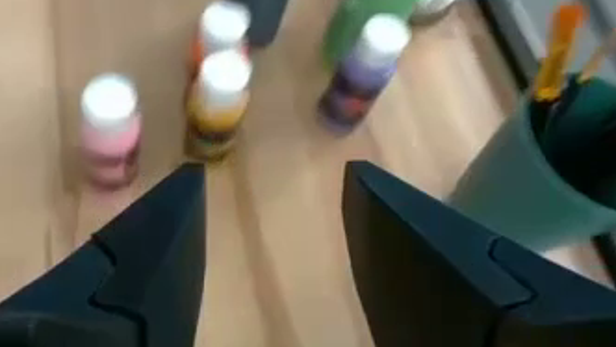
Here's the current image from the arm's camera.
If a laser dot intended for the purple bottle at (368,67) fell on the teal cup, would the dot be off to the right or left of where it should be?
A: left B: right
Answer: B: right
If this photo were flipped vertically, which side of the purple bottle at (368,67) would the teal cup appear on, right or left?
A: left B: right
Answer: B: right
